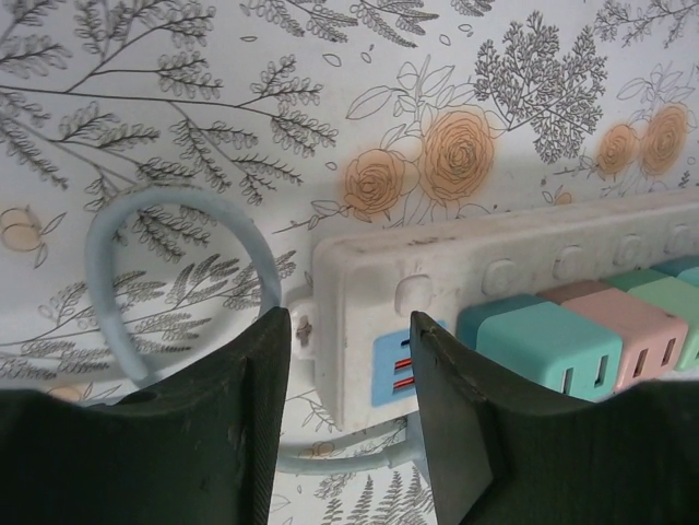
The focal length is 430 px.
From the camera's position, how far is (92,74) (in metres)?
0.122

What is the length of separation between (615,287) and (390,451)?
137 millimetres

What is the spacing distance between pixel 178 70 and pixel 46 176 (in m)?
0.051

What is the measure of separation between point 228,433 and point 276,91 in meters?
0.112

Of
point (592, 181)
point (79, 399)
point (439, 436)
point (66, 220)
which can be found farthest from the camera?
point (592, 181)

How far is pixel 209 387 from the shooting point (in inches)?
3.13

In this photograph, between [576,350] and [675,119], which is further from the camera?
[675,119]

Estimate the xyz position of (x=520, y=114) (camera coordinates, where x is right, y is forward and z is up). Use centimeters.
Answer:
(8.0, 19.3, 6.8)

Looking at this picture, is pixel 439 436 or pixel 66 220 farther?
pixel 66 220

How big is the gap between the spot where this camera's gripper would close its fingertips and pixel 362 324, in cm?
1.1

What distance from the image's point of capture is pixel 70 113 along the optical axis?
4.86 inches

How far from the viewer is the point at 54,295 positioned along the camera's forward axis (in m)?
0.138

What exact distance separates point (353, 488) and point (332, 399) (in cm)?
9.3

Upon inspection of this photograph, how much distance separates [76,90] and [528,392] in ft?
0.459

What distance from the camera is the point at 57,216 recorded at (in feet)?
0.430

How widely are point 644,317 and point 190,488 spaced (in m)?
0.178

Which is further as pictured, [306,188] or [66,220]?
[306,188]

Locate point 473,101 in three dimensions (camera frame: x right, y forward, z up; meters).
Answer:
(0.054, 0.180, 0.068)

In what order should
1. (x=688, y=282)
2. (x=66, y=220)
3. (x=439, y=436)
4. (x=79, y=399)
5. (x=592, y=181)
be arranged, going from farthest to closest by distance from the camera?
(x=592, y=181) → (x=688, y=282) → (x=79, y=399) → (x=66, y=220) → (x=439, y=436)

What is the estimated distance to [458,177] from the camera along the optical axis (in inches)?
7.50

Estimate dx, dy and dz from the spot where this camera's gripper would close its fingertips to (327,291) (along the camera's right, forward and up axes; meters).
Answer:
(-0.008, 0.011, 0.008)

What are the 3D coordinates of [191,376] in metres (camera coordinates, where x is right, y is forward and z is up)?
(-0.031, 0.086, -0.023)

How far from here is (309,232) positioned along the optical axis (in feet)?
0.556

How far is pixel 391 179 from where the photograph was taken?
17.7 cm

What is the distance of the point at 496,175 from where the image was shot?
0.200 m

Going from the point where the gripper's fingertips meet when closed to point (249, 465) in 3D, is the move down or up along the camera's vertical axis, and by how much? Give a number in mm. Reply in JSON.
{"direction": "down", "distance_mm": 25}

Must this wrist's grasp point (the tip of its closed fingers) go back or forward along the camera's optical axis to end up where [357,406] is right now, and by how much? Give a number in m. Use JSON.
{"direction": "forward", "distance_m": 0.022}
